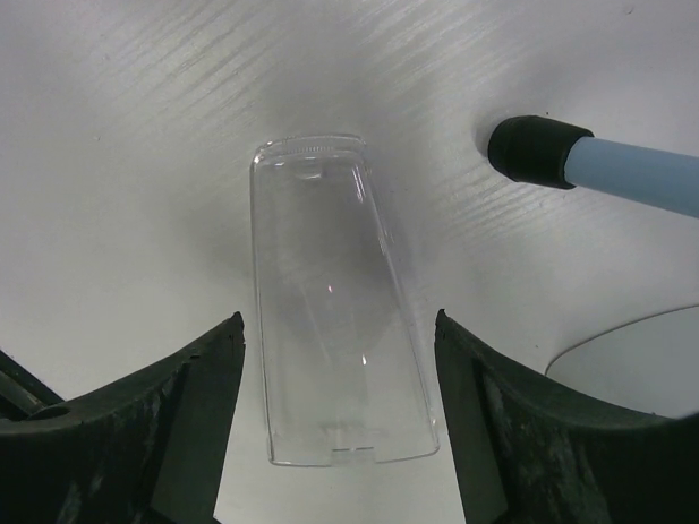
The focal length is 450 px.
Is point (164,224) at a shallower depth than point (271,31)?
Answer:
No.
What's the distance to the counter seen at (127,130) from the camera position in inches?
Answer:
5.6 in.
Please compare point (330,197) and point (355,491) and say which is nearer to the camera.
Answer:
Point (330,197).
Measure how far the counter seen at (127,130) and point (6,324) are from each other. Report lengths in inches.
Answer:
4.1 in.
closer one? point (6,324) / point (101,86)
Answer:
Point (101,86).
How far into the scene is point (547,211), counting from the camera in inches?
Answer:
6.0 in.
